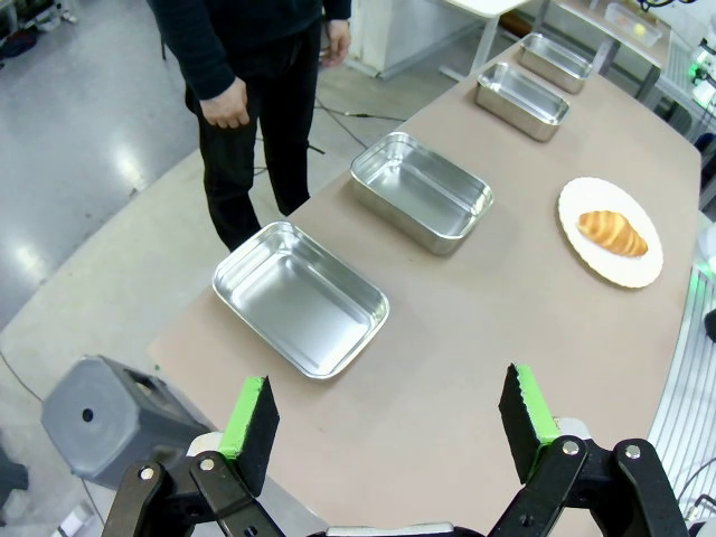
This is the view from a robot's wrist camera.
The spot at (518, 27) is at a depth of 269.7cm.
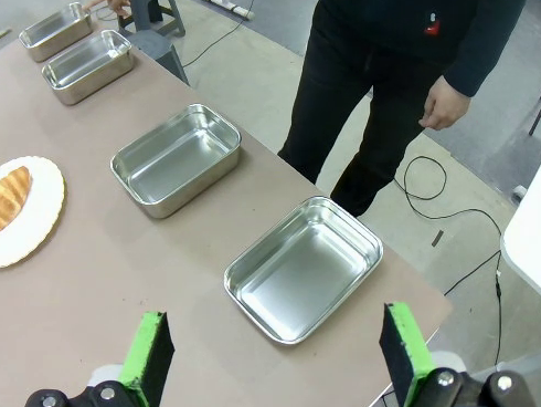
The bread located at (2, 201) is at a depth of 56.0cm.
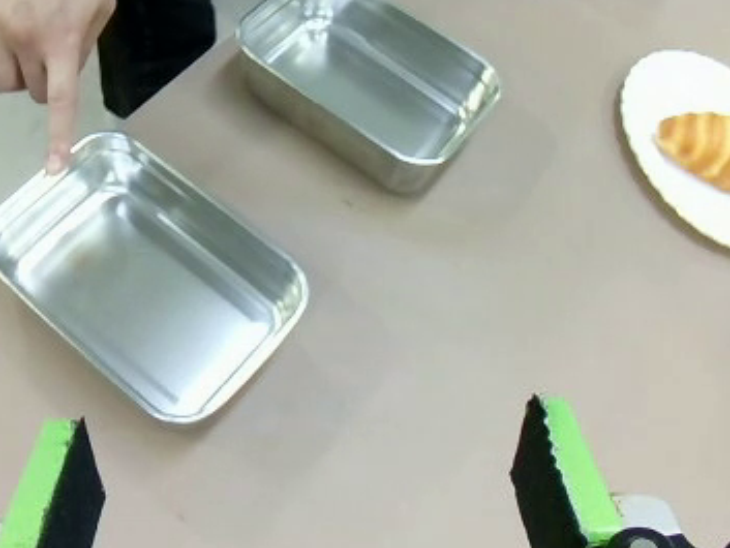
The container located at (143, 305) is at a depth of 48.2cm.
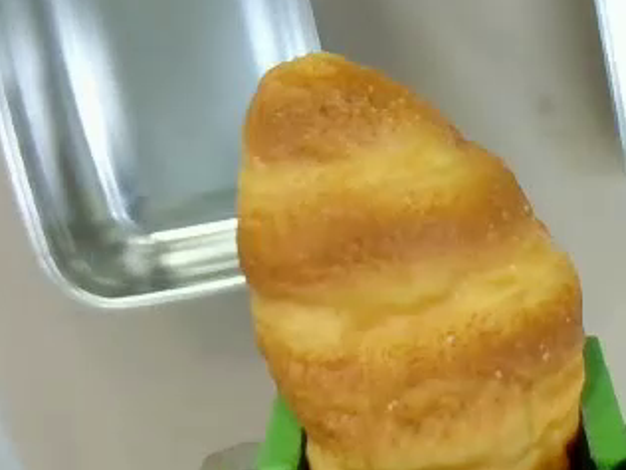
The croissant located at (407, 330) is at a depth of 11.1cm.
